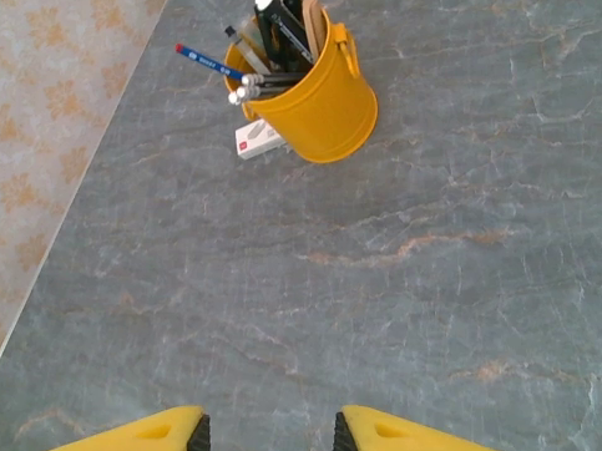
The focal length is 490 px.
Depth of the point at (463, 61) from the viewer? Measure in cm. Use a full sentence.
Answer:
The point at (463, 61) is at a depth of 43.9 cm.
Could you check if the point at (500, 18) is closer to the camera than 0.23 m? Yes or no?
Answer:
no
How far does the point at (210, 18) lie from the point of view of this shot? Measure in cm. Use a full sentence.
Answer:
The point at (210, 18) is at a depth of 62.0 cm.
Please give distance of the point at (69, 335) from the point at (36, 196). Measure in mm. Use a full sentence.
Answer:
Measured point to point, the point at (69, 335) and the point at (36, 196) are 230 mm apart.
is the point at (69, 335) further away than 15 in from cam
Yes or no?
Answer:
yes
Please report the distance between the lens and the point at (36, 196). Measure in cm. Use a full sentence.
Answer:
The point at (36, 196) is at a depth of 67.1 cm.
